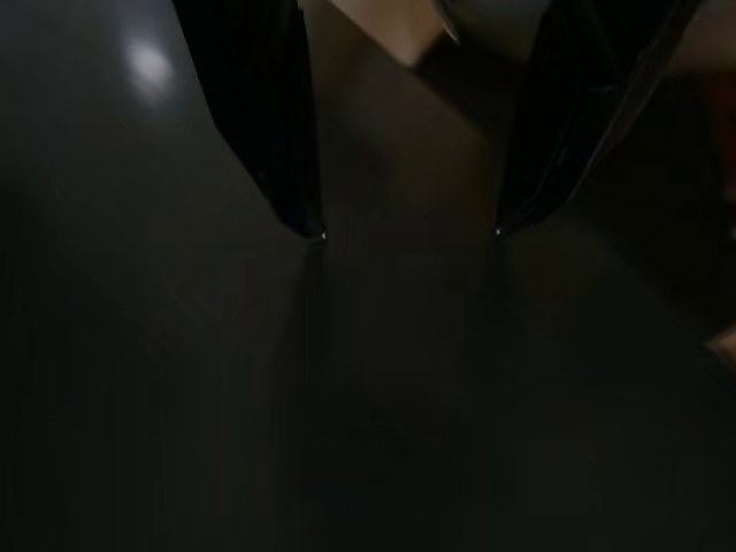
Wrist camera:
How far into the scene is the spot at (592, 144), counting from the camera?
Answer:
Around 7cm.
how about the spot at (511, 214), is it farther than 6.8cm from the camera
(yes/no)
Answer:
yes
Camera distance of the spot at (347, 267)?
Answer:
10cm from the camera.
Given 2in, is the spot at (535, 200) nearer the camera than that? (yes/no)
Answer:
no
